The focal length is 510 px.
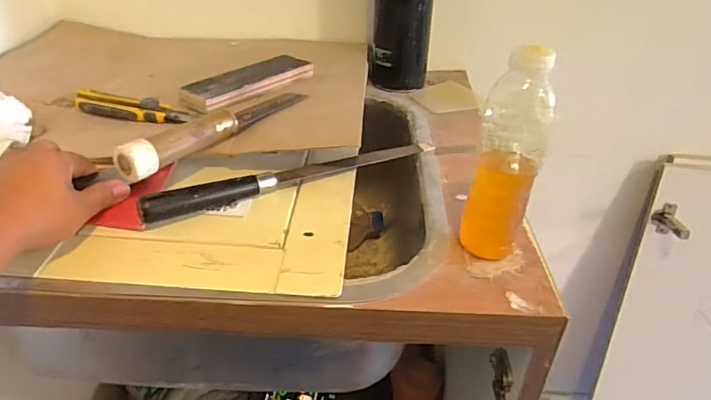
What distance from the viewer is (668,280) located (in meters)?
0.964

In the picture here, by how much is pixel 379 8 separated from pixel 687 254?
705mm

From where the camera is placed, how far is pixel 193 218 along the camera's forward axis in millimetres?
468

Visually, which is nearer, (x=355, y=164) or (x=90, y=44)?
(x=355, y=164)

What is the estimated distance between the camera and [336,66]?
0.748 meters

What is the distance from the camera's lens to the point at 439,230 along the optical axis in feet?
1.582

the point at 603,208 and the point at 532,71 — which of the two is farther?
the point at 603,208

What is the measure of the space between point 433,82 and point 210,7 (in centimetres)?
45.2

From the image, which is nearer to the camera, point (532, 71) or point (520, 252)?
point (532, 71)

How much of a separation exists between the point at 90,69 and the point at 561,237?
0.964 m

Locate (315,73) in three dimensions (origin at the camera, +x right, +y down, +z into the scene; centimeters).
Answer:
(-5.7, -18.0, 72.1)

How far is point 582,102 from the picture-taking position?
1.047 meters

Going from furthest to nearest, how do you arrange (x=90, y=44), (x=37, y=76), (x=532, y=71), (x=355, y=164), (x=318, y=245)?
(x=90, y=44), (x=37, y=76), (x=355, y=164), (x=318, y=245), (x=532, y=71)

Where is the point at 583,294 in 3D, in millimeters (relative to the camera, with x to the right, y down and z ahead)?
(512, 213, 1136)

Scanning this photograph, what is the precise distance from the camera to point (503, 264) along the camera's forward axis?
1.453 feet

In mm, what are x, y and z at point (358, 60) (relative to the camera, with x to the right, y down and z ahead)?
(4, -210, 760)

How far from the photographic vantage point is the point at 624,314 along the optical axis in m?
1.040

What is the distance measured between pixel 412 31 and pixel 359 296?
0.484 meters

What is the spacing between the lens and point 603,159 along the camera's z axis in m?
1.018

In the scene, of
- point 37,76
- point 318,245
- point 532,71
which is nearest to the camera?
point 532,71

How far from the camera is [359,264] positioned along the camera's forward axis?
0.734 m

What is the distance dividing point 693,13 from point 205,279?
0.992 m

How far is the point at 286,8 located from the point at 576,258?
0.796m
